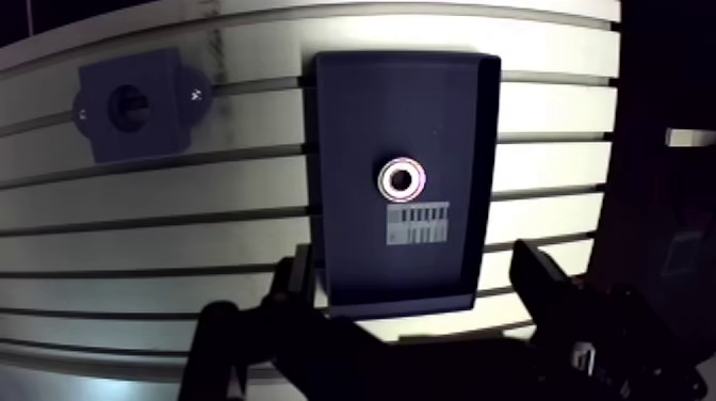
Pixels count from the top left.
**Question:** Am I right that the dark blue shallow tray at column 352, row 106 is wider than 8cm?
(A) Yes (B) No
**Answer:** (A)

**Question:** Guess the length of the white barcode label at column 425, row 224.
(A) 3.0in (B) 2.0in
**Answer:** (B)

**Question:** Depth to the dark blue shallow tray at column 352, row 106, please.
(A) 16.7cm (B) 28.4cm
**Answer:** (B)

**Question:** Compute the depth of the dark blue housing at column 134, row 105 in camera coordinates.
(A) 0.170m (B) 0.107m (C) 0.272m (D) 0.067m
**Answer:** (C)

